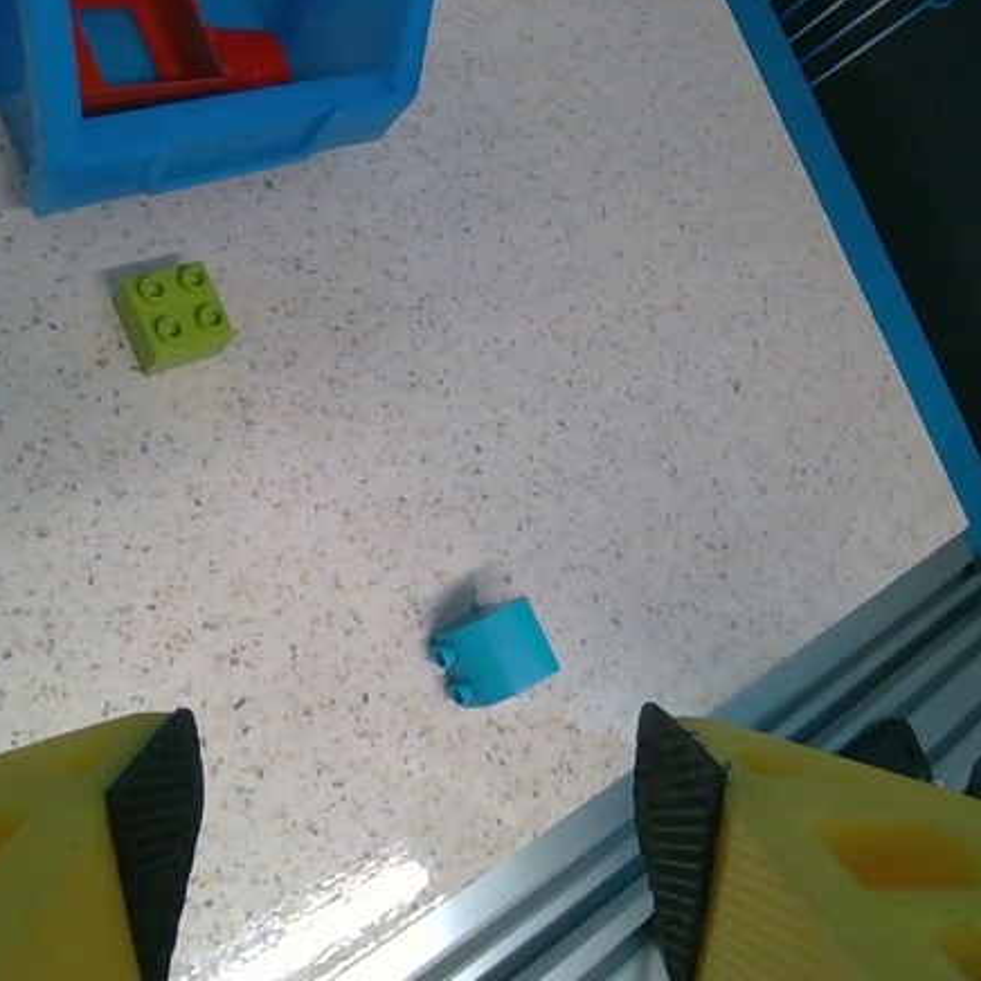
- the olive-green brick @ [176, 316], width
I need it in centimeters. Roughly is fine.
- approx. 4cm
- Judging from the image, how far is the light-blue brick @ [493, 651] from the blue bin @ [217, 127] in centimeters? Roughly is fine.
- approx. 21cm
- What's the camera depth reading for the light-blue brick @ [493, 651] in centimeters? Roughly is fine.
- approx. 33cm
- what depth is the blue bin at
I need it in centimeters. Roughly is fine.
- approx. 30cm
